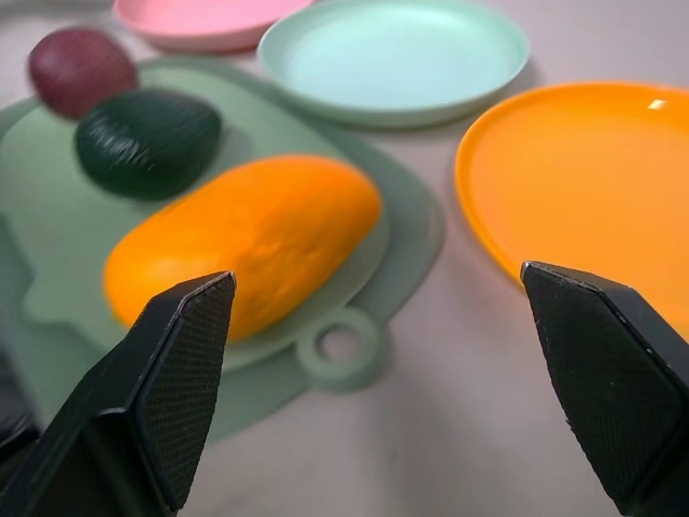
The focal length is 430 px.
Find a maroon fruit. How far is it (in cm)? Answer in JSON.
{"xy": [80, 67], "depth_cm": 25.5}
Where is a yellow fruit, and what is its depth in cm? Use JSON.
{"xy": [278, 221], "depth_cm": 14.7}
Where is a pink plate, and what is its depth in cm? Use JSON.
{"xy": [244, 27], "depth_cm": 33.2}
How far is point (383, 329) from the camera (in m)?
0.18
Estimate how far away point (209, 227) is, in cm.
14.3
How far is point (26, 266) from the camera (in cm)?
21.3
